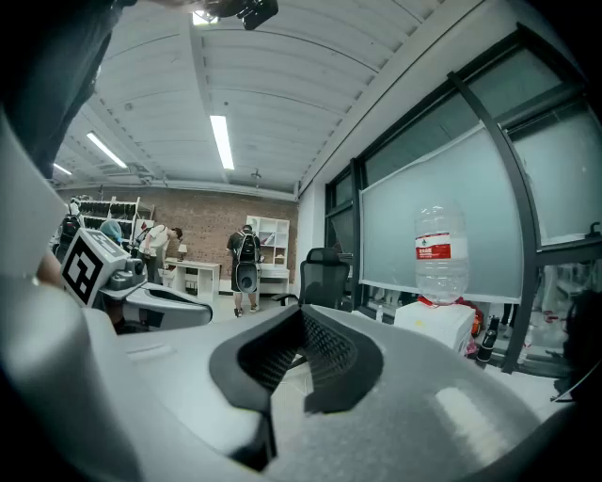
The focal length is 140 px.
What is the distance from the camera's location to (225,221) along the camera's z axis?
311.2 cm

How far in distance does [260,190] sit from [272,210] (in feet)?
1.931

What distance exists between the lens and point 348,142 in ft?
5.422

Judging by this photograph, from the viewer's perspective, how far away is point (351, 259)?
1881 millimetres

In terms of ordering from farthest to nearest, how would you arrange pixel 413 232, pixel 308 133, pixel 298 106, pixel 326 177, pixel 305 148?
1. pixel 326 177
2. pixel 305 148
3. pixel 308 133
4. pixel 298 106
5. pixel 413 232

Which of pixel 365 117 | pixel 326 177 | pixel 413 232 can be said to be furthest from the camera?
pixel 326 177

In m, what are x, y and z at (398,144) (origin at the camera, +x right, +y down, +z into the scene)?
(1.125, -1.081, 1.282)

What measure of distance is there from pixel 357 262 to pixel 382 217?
2.073ft

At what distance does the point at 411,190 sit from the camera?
1120 mm

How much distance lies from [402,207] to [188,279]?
13.163 feet

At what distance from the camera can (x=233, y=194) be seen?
3229mm

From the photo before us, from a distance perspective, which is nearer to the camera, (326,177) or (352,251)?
(352,251)

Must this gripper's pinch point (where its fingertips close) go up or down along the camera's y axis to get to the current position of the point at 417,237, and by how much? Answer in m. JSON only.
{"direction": "up", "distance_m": 0.054}

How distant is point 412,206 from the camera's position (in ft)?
3.669

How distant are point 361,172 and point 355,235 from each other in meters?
0.955

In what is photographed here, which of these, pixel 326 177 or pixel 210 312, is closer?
pixel 210 312

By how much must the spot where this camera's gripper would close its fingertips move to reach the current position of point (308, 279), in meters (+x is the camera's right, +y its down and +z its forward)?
(0.087, 0.368, 1.308)

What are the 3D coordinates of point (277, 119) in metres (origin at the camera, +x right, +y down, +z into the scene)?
(-0.324, -1.592, 1.567)

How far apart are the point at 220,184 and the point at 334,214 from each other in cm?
253.3

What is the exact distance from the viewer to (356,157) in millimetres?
1891

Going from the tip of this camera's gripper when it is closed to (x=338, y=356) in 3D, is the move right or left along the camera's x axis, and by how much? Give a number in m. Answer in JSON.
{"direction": "right", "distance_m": 0.026}

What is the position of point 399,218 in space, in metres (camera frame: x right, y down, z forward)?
(0.987, -0.191, 1.260)

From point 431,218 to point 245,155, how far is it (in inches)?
110.59

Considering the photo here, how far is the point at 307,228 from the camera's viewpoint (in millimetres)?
2889

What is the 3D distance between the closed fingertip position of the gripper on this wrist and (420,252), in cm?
65.0

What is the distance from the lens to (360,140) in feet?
5.178

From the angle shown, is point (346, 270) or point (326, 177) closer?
point (346, 270)
